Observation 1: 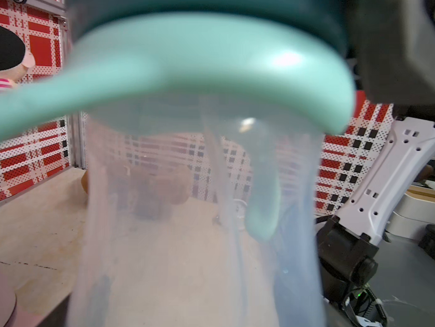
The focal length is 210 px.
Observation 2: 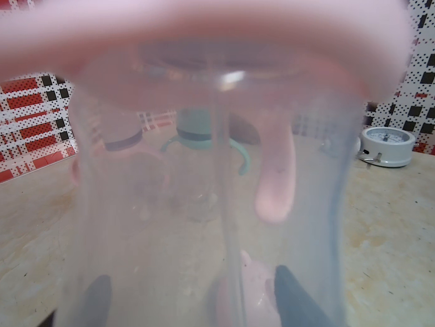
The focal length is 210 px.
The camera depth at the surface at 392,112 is 55.6 centimeters.
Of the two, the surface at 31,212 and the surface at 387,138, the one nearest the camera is the surface at 31,212.
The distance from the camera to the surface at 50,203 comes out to 34.2 centimeters.
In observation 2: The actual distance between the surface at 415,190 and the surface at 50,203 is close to 60.8 centimeters.
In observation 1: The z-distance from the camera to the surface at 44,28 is 52.8 centimeters.
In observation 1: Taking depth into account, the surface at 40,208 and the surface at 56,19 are 50.8 centimeters apart.
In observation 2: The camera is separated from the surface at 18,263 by 24.2 centimeters.
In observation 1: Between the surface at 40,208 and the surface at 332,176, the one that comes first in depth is the surface at 40,208.
